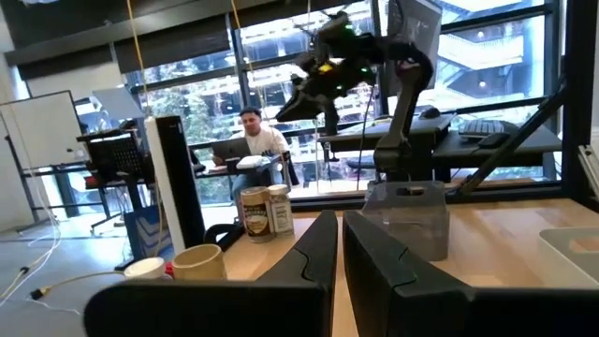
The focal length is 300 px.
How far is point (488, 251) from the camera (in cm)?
48.3
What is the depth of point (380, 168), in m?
0.730
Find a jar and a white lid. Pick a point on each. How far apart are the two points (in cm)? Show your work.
Jar: pixel (277, 190), depth ≈ 64.8 cm
White lid: pixel (148, 267), depth ≈ 36.2 cm
Gap in the image plane ≈ 15.2 cm
Depth gap = 64.8 − 36.2 = 28.6 cm
Straight-line distance = √(gap in the image plane² + depth gap²) = √(15.2² + 28.6²) = 32.4 cm
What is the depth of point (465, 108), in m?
3.210
